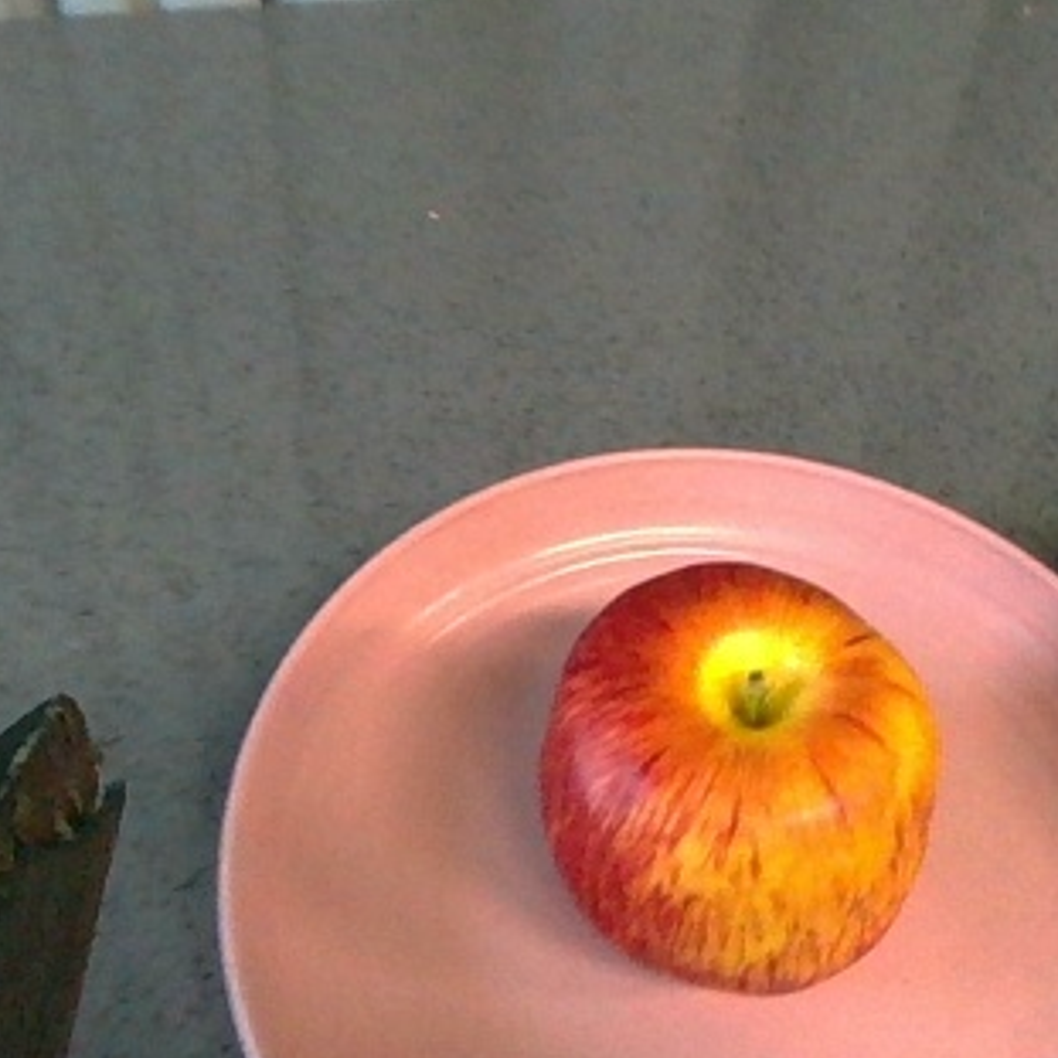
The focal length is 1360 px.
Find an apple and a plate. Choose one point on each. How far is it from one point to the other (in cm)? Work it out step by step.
Apple: at (743, 773), depth ≈ 22.0 cm
Plate: at (420, 1025), depth ≈ 24.9 cm
Offset in the image plane ≈ 7.7 cm
Depth offset = 24.9 − 22.0 = 2.9 cm
Straight-line distance = √(offset in the image plane² + depth offset²) = √(7.7² + 2.9²) = 8.2 cm
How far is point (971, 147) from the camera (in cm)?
49.8
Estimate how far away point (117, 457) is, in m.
0.368
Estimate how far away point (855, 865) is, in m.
0.218
